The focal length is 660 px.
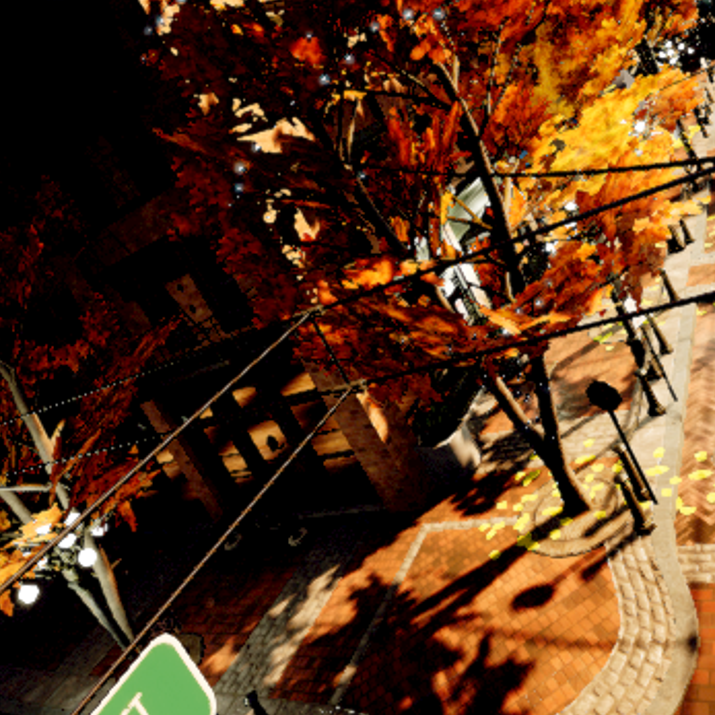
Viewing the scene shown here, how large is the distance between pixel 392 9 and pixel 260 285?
3333 mm

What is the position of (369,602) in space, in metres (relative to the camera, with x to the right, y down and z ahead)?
(0.22, 3.68, 10.92)

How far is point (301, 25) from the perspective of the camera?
287 inches

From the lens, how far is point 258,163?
305 inches

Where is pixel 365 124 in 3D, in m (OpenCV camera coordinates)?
(0.20, -5.20, 13.96)

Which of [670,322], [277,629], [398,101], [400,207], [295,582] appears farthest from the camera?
[398,101]

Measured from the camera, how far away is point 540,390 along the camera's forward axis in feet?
30.8

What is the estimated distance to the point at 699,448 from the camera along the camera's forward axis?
1008 cm

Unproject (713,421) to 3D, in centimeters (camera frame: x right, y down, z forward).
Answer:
(558, 92, 1041)

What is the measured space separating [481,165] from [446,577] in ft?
20.1

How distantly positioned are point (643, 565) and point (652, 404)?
10.5ft

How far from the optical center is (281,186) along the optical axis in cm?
832

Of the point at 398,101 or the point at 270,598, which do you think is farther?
the point at 398,101

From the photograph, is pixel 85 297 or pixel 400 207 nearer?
pixel 400 207

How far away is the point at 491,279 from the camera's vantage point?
34.0 ft

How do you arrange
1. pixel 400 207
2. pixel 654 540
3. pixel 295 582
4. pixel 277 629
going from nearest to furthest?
pixel 654 540 → pixel 400 207 → pixel 277 629 → pixel 295 582

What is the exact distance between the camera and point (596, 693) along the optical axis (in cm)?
770

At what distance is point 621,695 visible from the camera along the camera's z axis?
7528mm

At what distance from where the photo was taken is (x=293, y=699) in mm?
10007

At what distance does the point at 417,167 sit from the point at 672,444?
5.71 m

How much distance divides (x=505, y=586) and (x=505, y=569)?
31 centimetres

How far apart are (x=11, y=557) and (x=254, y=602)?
14.4 feet

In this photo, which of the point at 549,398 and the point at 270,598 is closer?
the point at 549,398
